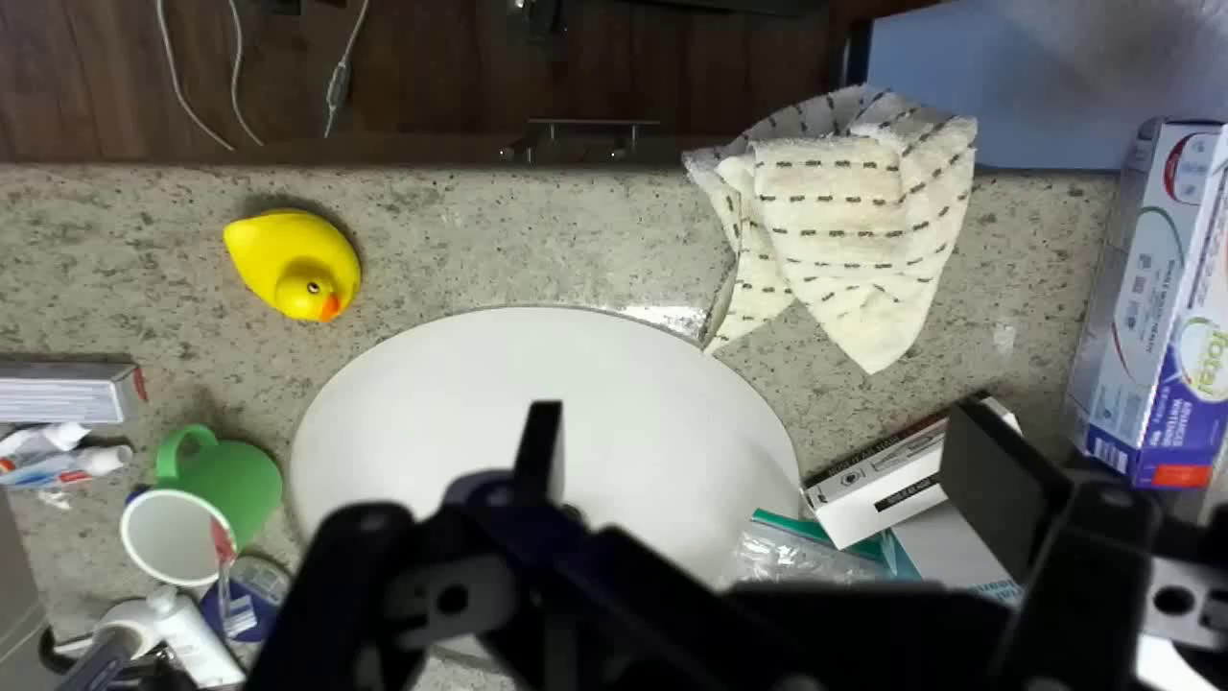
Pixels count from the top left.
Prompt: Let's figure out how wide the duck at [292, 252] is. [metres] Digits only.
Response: 0.084

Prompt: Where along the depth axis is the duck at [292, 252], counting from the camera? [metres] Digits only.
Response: 0.469

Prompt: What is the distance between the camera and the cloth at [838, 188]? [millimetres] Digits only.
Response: 460

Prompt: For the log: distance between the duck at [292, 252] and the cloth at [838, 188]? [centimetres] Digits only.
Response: 36.3

